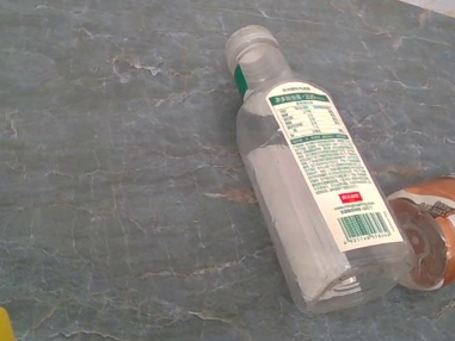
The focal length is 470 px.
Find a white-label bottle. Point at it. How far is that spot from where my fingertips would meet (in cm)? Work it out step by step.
Where the fingertips would meet: pixel (246, 332), depth ≈ 9.4 cm
White-label bottle: pixel (343, 249), depth ≈ 22.4 cm
Forward = object depth − fingertip depth = 22.4 − 9.4 = 13.0 cm
Right of the fingertips ≈ 4.8 cm
Down from the fingertips ≈ 0.9 cm
Straight-line distance = √(forward² + right² + down²) = √(13.0² + 4.8² + 0.9²) = 13.9 cm
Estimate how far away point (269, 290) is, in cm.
27.5
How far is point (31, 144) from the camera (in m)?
0.295
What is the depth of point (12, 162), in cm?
28.4
